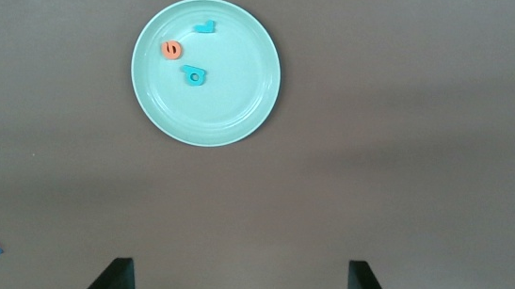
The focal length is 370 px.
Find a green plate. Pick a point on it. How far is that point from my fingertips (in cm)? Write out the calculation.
Where the fingertips would meet: at (244, 268), depth ≈ 16.4 cm
Green plate: at (229, 106), depth ≈ 52.4 cm
Forward = object depth − fingertip depth = 52.4 − 16.4 = 36.0 cm
Right of the fingertips ≈ -4.6 cm
Down from the fingertips ≈ -10.2 cm
Straight-line distance = √(forward² + right² + down²) = √(36.0² + (-4.6)² + (-10.2)²) = 37.7 cm
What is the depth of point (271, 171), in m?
0.560
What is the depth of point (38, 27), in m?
0.488
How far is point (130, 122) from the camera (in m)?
0.530
